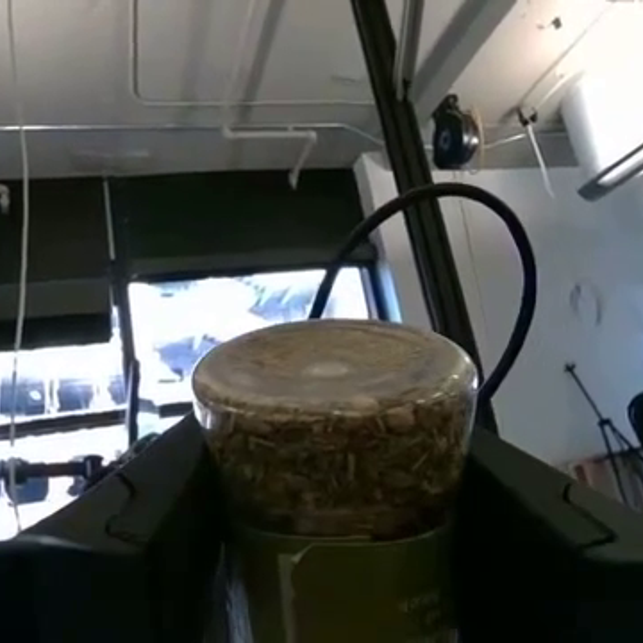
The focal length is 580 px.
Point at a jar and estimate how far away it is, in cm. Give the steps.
Location: (336, 399)
Endpoints: (202, 424), (468, 432)
Size in pixels = √((468 − 202)² + (432 − 424)²) = 266 px
True size ≈ 3.7 cm
Distance = focal length × true size ÷ size in pixels = 580 × 3.7 ÷ 266 = 8.1 cm
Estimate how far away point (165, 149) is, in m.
3.33
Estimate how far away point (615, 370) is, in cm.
319.8
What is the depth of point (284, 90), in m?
3.06
